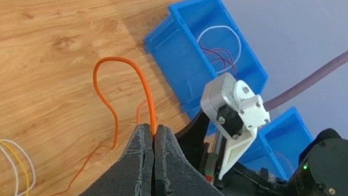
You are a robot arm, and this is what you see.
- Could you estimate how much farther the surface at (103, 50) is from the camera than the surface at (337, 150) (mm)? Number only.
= 406
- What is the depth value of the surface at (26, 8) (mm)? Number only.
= 643
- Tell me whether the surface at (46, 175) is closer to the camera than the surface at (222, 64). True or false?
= True
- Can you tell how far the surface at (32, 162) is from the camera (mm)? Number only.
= 551
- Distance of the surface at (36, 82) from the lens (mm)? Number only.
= 603
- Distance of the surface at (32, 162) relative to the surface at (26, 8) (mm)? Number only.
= 260
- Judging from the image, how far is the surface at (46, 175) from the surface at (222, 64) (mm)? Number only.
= 438
